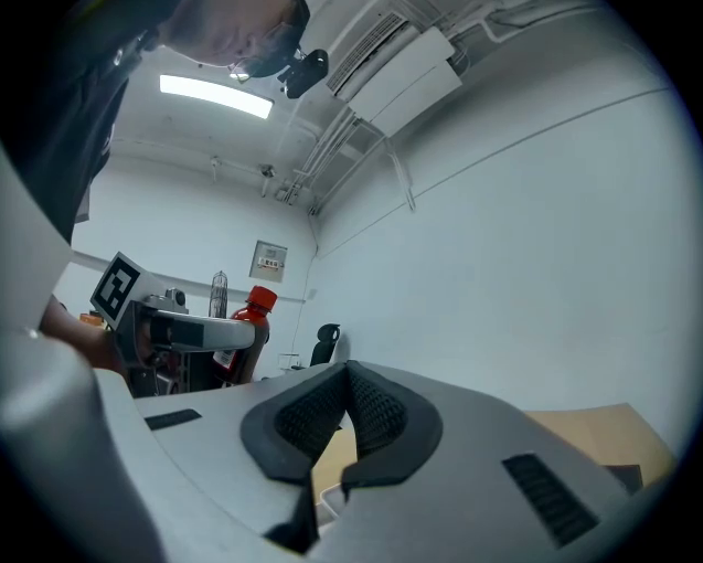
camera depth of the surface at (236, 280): 1.9 m
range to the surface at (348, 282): 1.7 m
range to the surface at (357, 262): 1.7 m
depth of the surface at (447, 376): 0.8 m
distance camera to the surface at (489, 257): 0.7 m
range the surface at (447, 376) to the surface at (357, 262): 1.2 m
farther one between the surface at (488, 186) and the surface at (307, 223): The surface at (307, 223)
